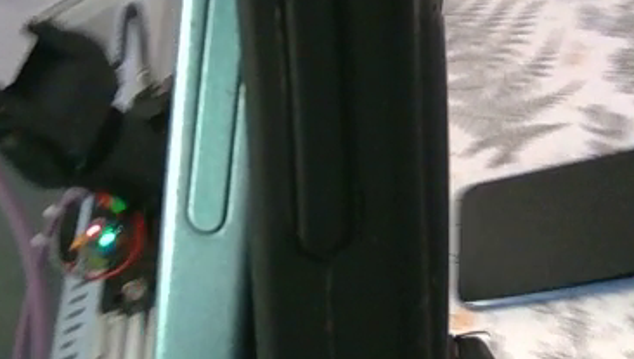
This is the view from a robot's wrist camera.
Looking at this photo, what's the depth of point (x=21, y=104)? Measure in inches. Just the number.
17.6
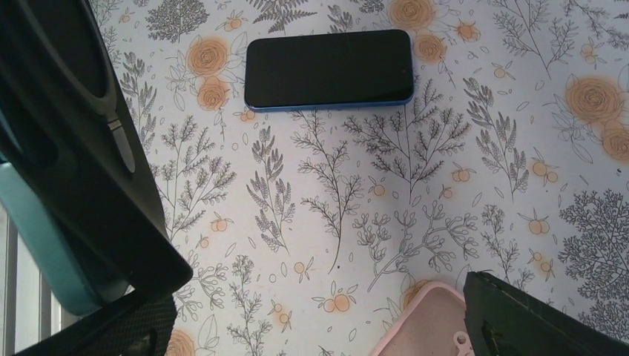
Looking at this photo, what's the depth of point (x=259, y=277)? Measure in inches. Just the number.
10.0
